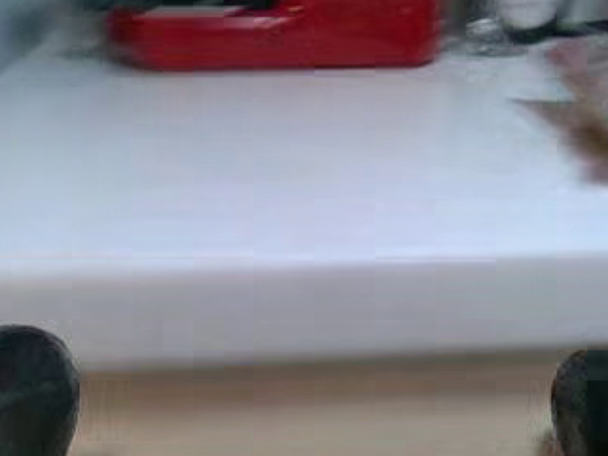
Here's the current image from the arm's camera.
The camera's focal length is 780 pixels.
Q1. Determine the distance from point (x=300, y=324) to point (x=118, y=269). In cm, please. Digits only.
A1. 6.4

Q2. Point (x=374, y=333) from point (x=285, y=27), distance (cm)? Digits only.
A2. 35.2

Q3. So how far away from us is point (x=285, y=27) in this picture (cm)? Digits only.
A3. 56.6

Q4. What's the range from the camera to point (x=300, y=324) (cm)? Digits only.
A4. 26.0

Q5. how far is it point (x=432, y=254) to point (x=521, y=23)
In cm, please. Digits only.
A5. 48.9

